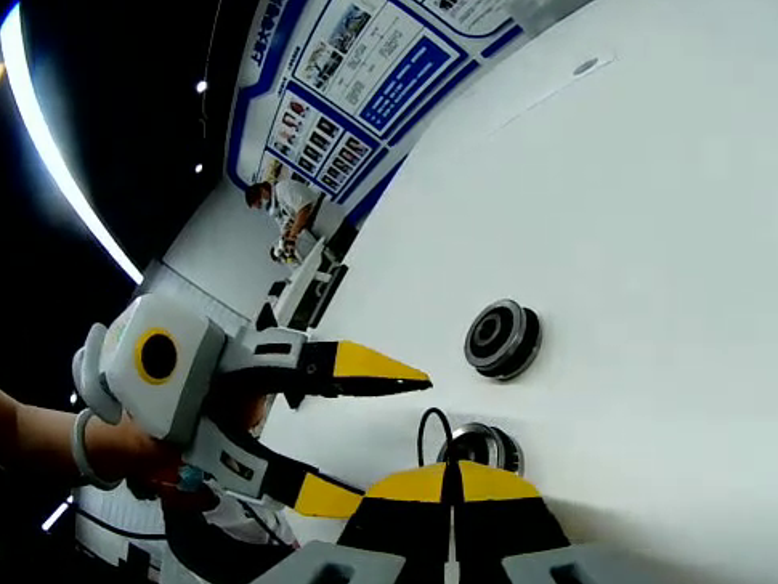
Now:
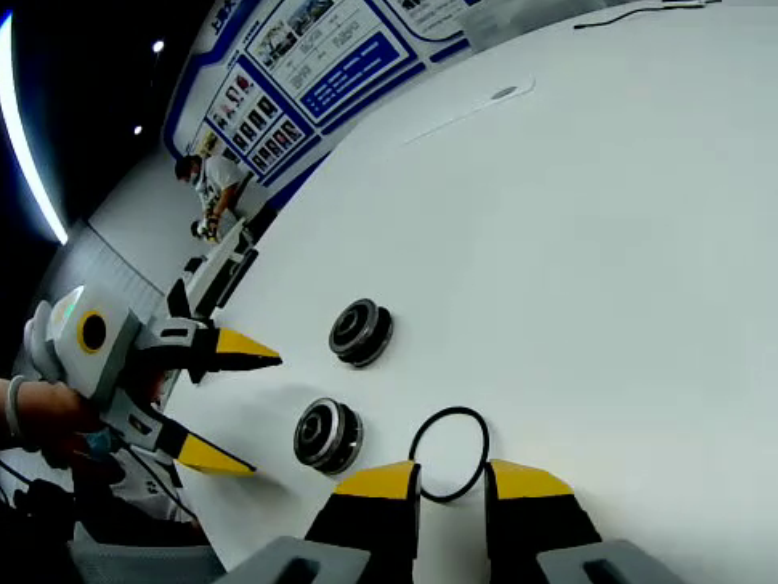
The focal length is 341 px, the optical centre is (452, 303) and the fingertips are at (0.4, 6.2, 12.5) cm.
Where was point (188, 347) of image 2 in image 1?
[293, 368]
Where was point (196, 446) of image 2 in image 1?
[322, 490]
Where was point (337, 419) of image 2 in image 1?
[495, 448]
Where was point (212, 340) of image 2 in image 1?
[327, 360]
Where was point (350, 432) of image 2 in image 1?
[510, 460]
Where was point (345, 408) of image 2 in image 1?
[499, 432]
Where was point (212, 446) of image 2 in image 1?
[347, 489]
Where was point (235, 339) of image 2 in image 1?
[361, 357]
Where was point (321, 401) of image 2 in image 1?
[469, 428]
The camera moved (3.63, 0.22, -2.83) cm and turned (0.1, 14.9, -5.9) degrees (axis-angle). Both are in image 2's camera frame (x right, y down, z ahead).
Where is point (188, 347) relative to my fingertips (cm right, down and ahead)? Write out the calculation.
Match in image 1: (293, 368)
Lens distortion: too large to triangulate
Depth ≈ 18.1 cm
Right of the camera ≈ -18.1 cm
Down from the camera ≈ 3.0 cm
Offset = (right, down, depth) - fingertips = (-18.1, 3.0, 18.1) - (0.4, 6.2, 12.5) = (-18.5, -3.2, 5.6) cm
Would closing now pinch that exact spot? no
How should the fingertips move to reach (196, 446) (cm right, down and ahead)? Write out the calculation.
Match in image 1: (322, 490)
Lens distortion: too large to triangulate
Depth ≈ 14.6 cm
Right of the camera ≈ -15.2 cm
Down from the camera ≈ 8.5 cm
Offset = (right, down, depth) - fingertips = (-15.2, 8.5, 14.6) - (0.4, 6.2, 12.5) = (-15.6, 2.3, 2.1) cm
Would closing now pinch that exact spot? no
